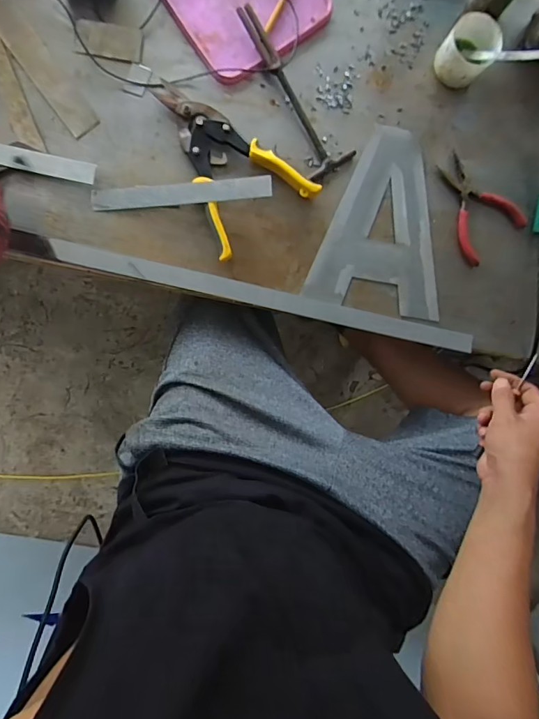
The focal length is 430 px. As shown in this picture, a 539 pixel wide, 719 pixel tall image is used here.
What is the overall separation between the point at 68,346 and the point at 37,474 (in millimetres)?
387

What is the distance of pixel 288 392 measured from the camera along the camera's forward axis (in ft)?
1.938

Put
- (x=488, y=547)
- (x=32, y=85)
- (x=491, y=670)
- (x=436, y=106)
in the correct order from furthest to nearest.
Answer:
(x=436, y=106), (x=32, y=85), (x=488, y=547), (x=491, y=670)

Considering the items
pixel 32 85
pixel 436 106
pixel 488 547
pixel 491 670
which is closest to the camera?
pixel 491 670

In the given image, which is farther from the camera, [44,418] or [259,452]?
[44,418]

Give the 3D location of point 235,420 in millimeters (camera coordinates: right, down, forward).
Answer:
(-44, 78, 555)

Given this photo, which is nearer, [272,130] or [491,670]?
[491,670]

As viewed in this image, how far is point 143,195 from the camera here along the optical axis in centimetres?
54.0

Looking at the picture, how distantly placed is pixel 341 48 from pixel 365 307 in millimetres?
345

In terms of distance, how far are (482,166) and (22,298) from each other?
1201mm

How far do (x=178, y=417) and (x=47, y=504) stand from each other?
993mm

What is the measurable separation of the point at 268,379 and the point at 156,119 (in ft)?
1.197

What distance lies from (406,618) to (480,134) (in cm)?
63.8

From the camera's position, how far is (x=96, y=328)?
1.271 metres

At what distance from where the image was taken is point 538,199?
0.597m

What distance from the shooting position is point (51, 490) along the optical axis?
1.286m

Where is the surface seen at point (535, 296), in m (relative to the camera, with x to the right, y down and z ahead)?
(0.369, -0.087, 0.596)

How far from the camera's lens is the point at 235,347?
59.3 centimetres

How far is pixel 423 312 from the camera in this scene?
60.0 cm

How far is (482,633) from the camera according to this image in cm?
41.7

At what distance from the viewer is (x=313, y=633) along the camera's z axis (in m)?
0.327

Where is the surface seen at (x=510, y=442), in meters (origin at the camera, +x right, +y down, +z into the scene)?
(0.258, 0.089, 0.466)

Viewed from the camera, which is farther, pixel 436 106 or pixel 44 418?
pixel 44 418
